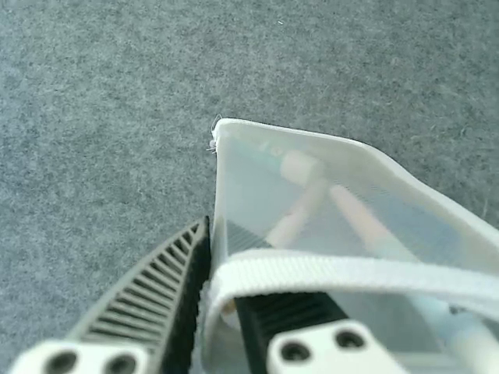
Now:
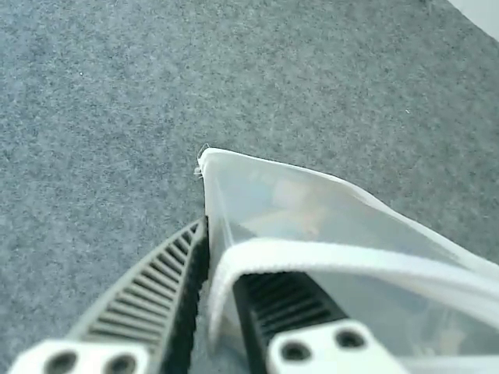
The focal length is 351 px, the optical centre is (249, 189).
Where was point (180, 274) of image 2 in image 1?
on the gripper
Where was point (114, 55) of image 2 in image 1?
out of view
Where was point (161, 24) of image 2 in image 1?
out of view
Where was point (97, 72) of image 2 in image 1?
out of view
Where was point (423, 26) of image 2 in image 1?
out of view
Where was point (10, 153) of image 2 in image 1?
out of view
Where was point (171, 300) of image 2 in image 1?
on the gripper
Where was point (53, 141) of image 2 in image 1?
out of view
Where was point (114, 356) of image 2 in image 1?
on the gripper
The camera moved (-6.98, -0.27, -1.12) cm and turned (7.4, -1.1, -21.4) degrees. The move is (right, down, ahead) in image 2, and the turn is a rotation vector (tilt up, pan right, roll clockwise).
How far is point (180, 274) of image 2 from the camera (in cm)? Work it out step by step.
Same point in image 1: it moves with the camera, so can't triangulate
Depth by eye: about 9.9 cm
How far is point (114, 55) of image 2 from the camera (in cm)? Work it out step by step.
Same point in image 1: out of view, so can't triangulate
Depth by eye: about 29.2 cm
